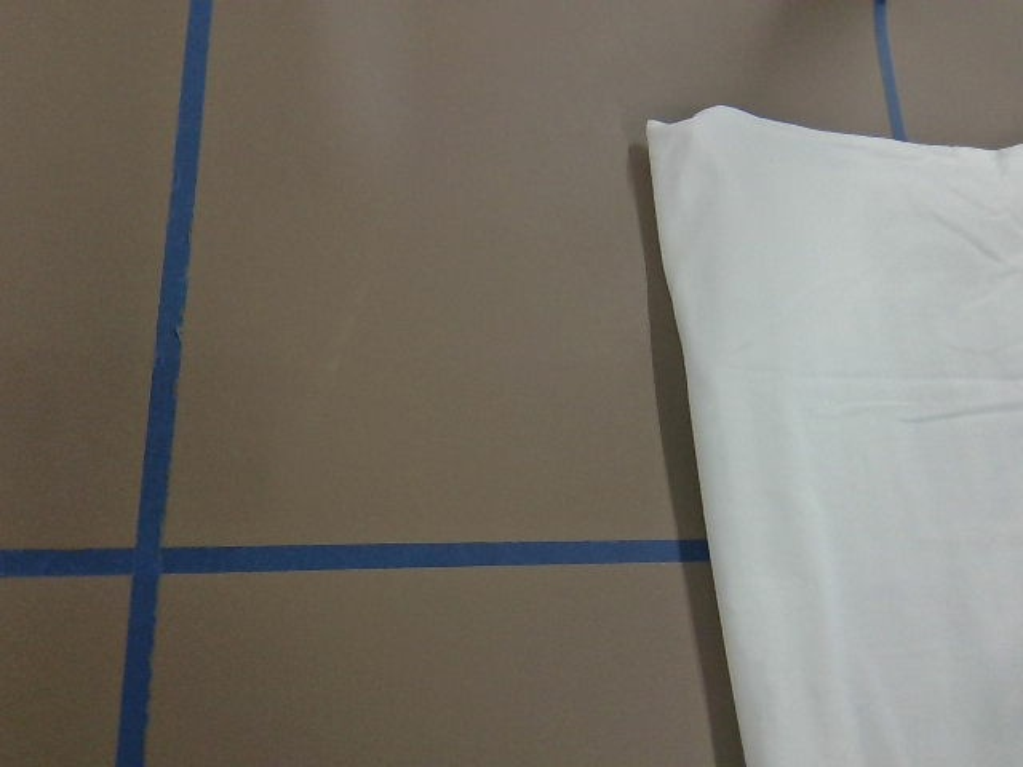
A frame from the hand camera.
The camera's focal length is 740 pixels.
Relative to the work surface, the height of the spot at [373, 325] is 0.0 cm.
